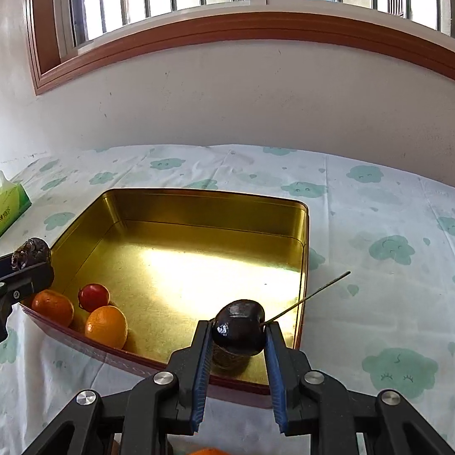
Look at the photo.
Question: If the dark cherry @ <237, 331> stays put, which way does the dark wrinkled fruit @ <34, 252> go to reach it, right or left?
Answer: right

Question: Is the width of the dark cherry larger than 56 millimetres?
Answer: No.

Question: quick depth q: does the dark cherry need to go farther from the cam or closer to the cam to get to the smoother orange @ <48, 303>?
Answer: farther

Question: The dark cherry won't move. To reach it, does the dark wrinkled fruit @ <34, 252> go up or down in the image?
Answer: down

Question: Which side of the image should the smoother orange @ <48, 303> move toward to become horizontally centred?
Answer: right

